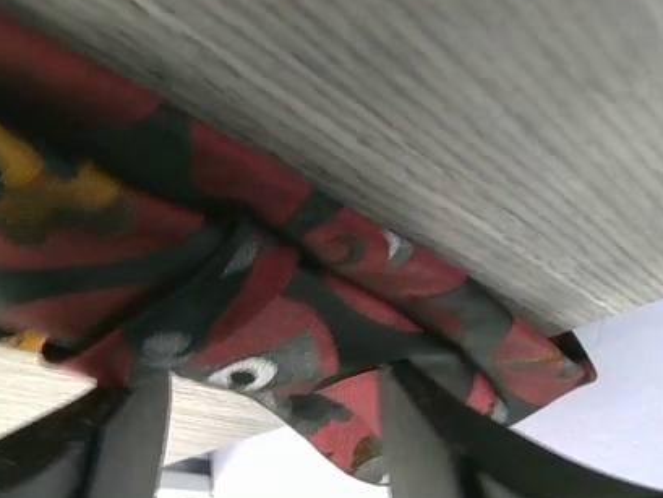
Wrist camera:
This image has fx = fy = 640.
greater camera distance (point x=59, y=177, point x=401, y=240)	Point x=401, y=240.
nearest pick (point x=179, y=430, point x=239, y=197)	Point x=239, y=197.
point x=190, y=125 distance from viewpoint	79mm.
